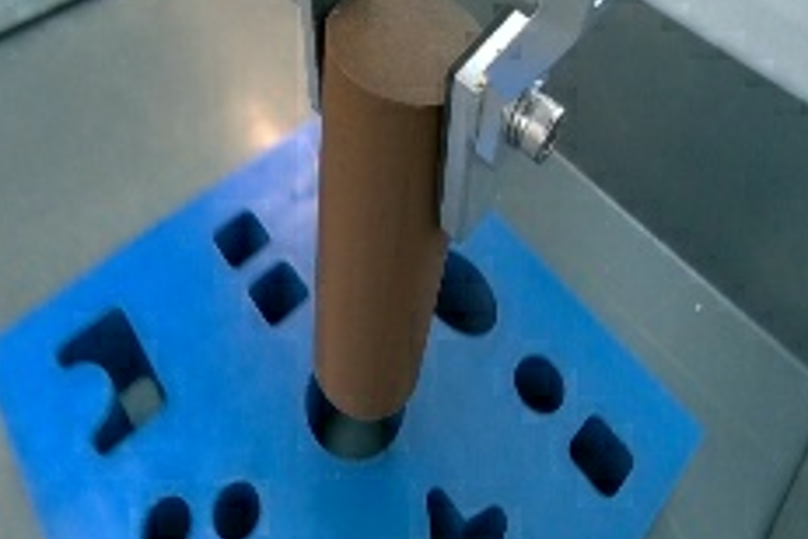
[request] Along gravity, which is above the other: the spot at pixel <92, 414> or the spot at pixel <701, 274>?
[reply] the spot at pixel <92, 414>
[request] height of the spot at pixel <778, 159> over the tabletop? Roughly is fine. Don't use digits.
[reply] seven centimetres
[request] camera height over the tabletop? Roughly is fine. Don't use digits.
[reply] twenty-seven centimetres
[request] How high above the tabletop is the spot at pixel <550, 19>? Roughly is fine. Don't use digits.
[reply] twenty-one centimetres
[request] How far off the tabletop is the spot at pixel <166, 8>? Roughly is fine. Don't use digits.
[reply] zero centimetres
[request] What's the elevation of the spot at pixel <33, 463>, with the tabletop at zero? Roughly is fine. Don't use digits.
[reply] five centimetres
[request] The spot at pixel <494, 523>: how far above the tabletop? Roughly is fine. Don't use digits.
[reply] four centimetres
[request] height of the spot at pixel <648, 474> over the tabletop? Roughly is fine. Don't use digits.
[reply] five centimetres
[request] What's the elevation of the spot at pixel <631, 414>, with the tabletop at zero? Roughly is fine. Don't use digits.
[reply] five centimetres
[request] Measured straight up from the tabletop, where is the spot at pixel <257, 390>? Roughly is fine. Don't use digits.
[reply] five centimetres
